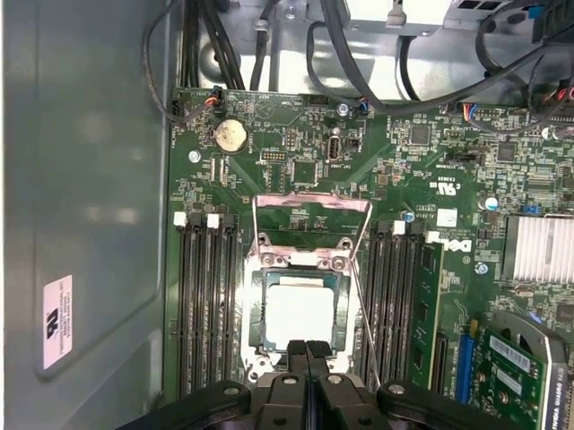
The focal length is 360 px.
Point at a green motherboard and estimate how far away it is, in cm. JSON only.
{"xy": [405, 203], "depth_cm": 23.6}
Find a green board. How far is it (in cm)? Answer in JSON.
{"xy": [395, 163], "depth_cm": 23.4}
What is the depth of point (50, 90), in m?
0.115
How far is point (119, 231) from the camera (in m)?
0.174
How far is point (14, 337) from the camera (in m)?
0.106
